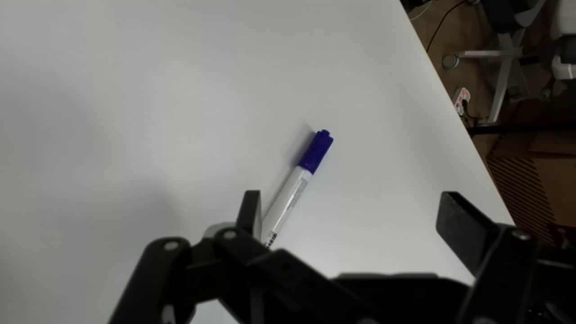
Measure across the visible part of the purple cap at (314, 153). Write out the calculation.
Real size ≈ 3.8 cm
Edge pixels: (305, 169), (328, 131)
Size in pixels = sqrt((328 - 305)^2 + (169 - 131)^2) = 44 px
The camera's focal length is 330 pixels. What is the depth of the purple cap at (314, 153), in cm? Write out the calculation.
Distance = focal length * real size / size in pixels = 330 * 3.8 / 44 = 28.5 cm
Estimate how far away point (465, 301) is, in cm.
7.6
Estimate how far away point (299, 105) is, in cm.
27.5
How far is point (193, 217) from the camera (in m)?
0.228
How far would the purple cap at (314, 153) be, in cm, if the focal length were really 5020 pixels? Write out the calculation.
Distance = focal length * real size / size in pixels = 5020 * 3.8 / 44 = 433.5 cm
